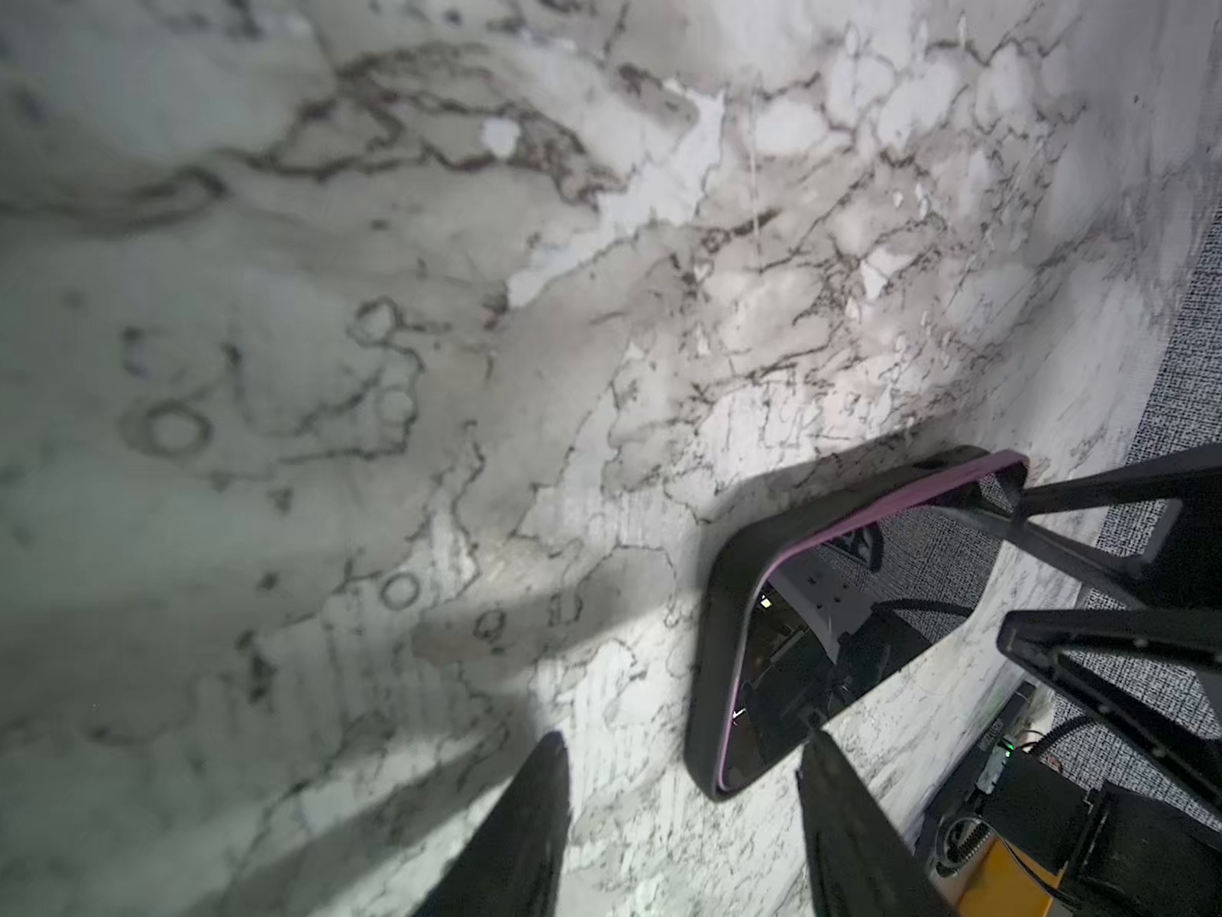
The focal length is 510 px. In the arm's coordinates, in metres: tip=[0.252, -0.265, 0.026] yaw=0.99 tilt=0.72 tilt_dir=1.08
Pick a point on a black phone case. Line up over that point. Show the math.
Black phone case: pixel (713, 635)
Going straight down, the gripper lands at: (610, 697)
Offset right in the picture ≈ 0.025 m
Offset up in the picture ≈ 0.004 m
Picture right, in the arm's axes = (cos(yaw), sin(yaw)) = (cos(0.99), sin(0.99)) = (0.549, 0.836)
Picture up, in the arm's axes = (-sin(yaw), cos(yaw)) = (-0.836, 0.549)
Move = offset right · picture right + offset up · picture up = 0.025 · (0.549, 0.836) + 0.004 · (-0.836, 0.549) = (0.010, 0.023) m
Target = tip + move = (0.252, -0.265) + (0.010, 0.023) = (0.262, -0.242) m
Distance to move = √(0.010² + 0.023²) = 0.025 m
Already lined up (within 0.02 m)? 0.025 ≥ 0.02, so no
